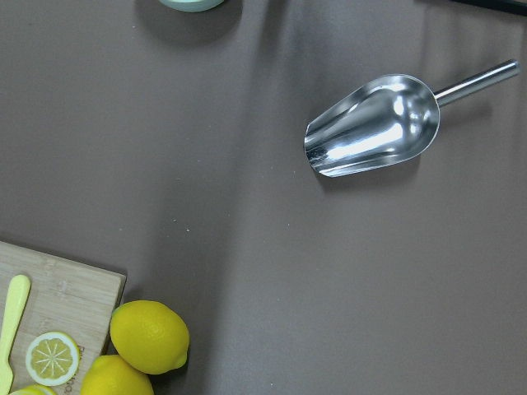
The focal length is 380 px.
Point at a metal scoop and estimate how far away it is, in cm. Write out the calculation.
Location: (384, 123)
Edges: (308, 161), (510, 60)
Apparent size = sqrt((510 - 308)^2 + (161 - 60)^2) = 226 px
Real size: about 23.7 cm
Distance = focal length * real size / apparent size = 380 * 23.7 / 226 = 39.8 cm
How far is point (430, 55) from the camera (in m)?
0.461
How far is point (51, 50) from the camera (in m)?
0.471
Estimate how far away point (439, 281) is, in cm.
43.6
